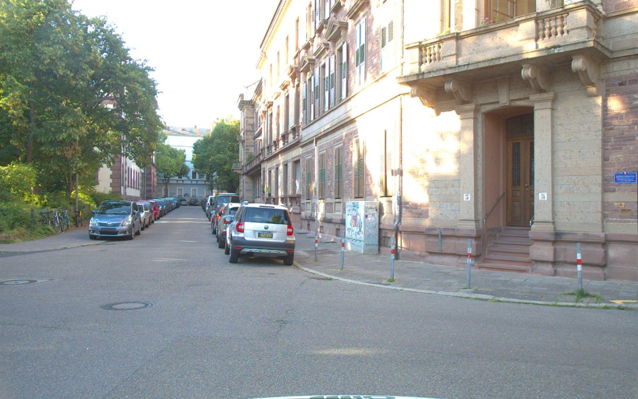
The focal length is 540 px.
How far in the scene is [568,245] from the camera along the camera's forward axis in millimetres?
12168

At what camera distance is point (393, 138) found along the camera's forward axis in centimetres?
1623

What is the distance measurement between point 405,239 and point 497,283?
14.2 feet

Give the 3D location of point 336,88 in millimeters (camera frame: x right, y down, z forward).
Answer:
(534, -4350, 22807)

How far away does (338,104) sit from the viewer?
2239 cm

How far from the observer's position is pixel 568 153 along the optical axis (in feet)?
40.0

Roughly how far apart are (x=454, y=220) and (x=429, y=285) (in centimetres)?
346

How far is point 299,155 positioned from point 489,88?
1713 cm

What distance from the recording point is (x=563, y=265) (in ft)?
40.2

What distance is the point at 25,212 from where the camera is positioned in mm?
22364

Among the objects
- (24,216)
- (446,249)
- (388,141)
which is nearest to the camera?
(446,249)

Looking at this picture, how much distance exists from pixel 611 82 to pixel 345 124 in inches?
425

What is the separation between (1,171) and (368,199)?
17.6 m

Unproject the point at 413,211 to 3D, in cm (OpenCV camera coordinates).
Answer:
(254, 41, 1525)

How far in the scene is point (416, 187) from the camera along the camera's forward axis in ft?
49.8

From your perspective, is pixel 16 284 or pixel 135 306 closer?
pixel 135 306

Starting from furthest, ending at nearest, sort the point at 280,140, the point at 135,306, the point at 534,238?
1. the point at 280,140
2. the point at 534,238
3. the point at 135,306

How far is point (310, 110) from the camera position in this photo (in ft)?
92.9

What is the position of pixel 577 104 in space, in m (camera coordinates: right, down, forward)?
(5.69, -1.96, 12.07)

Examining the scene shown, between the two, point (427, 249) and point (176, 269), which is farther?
point (427, 249)

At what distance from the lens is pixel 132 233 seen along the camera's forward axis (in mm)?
23637

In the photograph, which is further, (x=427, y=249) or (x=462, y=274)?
(x=427, y=249)

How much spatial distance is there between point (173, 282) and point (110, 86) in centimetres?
2186
